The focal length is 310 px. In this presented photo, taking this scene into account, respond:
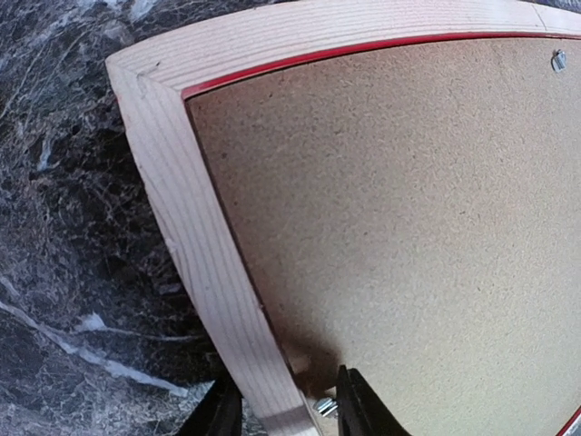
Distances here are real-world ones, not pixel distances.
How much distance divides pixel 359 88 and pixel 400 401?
0.388 ft

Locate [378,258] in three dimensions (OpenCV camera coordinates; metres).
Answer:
(0.030, 0.012, 0.093)

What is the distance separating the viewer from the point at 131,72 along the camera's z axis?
60mm

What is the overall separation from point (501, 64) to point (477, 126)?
35 millimetres

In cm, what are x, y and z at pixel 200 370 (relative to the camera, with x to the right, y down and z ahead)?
(-2.8, 5.2, 9.7)

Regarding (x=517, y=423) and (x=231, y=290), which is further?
(x=517, y=423)

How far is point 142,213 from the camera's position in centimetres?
8.5

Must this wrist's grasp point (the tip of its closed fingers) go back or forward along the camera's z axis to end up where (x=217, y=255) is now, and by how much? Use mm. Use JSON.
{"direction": "back", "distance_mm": 21}

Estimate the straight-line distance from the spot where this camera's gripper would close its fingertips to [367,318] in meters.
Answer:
0.033

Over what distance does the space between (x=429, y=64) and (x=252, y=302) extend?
92 millimetres

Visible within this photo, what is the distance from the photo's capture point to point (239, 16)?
64 mm

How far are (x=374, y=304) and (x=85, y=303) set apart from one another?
94 millimetres

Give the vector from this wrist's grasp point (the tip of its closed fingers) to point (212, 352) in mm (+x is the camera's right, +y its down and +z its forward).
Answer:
(-26, -9, 4)

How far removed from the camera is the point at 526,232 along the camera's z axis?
11.0cm

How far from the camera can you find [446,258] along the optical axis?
0.327ft

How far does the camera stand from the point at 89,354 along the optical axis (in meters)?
0.086

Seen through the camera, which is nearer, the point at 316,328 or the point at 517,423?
the point at 316,328

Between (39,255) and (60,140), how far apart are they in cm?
3.7

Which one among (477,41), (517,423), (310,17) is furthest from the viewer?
(517,423)

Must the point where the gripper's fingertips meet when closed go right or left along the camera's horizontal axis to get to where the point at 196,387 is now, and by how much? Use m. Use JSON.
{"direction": "left", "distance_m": 0.033}

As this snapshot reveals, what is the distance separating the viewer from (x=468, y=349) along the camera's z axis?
11.2cm

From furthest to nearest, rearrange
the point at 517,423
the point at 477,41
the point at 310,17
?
the point at 517,423, the point at 477,41, the point at 310,17

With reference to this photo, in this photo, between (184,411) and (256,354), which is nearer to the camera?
(256,354)

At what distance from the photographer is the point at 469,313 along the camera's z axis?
10.8 cm

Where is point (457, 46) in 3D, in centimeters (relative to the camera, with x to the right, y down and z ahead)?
(6.3, -6.2, 8.9)

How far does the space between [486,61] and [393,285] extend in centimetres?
9.4

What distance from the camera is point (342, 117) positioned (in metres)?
0.084
